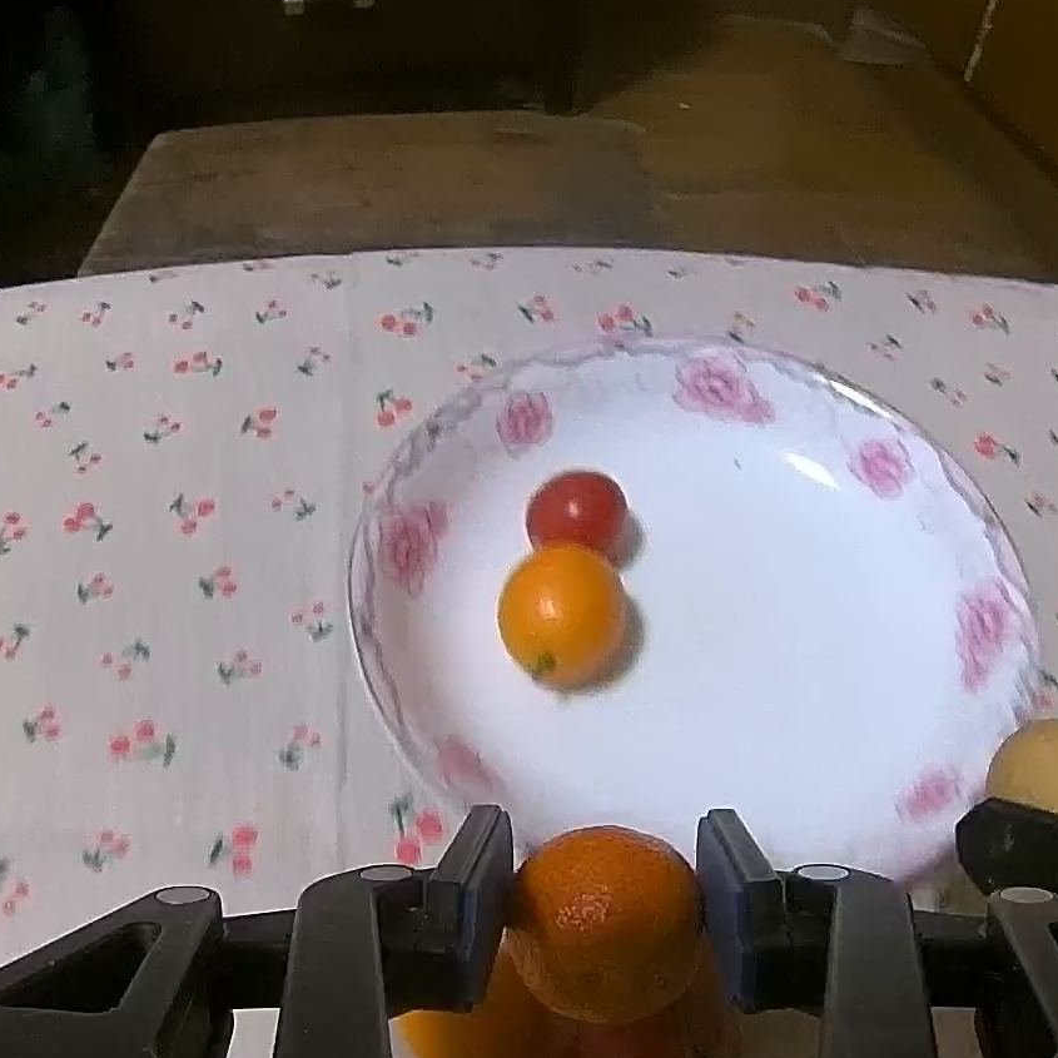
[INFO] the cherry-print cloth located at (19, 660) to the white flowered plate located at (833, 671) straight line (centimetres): 23.9
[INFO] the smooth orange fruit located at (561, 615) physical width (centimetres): 3.5
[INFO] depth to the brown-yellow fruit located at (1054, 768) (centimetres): 15.4
